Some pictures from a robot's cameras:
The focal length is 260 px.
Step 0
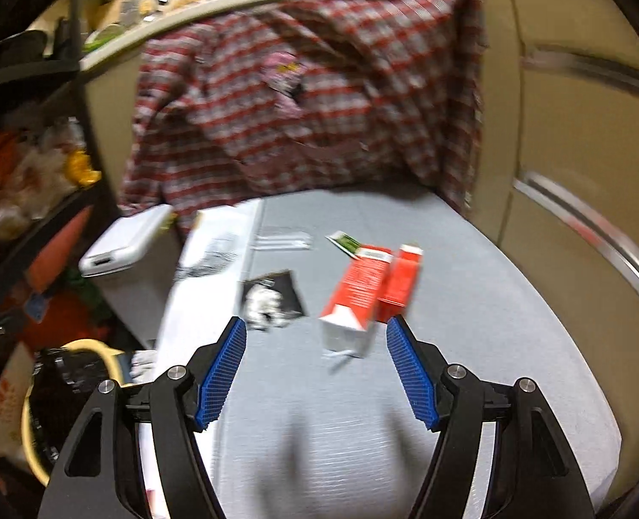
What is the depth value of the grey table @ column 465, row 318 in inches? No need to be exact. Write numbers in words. Ten inches.
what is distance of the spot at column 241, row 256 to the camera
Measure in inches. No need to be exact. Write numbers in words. Sixteen inches.
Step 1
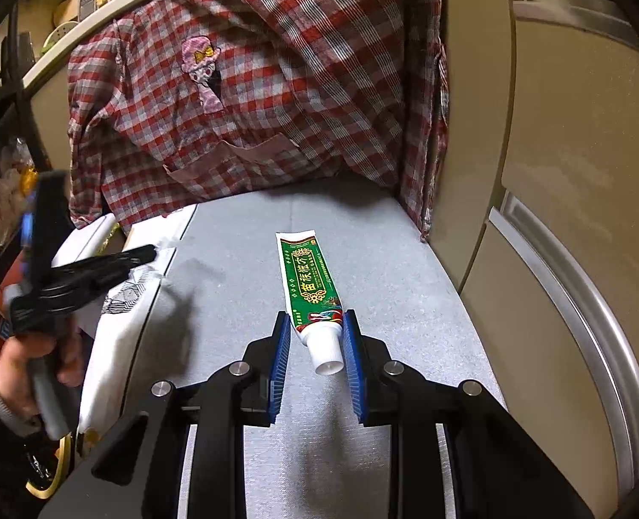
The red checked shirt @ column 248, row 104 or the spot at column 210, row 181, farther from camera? The spot at column 210, row 181.
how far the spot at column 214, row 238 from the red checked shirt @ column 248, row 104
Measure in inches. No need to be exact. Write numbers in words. Eight inches.
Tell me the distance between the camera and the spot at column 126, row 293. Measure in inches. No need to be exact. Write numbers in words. Thirteen inches.
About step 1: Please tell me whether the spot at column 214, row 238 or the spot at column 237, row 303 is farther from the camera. The spot at column 214, row 238.
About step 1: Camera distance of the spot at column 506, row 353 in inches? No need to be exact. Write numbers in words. Seven inches.
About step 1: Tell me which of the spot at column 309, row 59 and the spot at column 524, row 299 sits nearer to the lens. The spot at column 524, row 299.
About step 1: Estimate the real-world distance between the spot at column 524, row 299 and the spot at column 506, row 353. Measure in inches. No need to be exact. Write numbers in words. Two inches.
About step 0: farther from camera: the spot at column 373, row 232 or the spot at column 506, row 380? The spot at column 373, row 232.
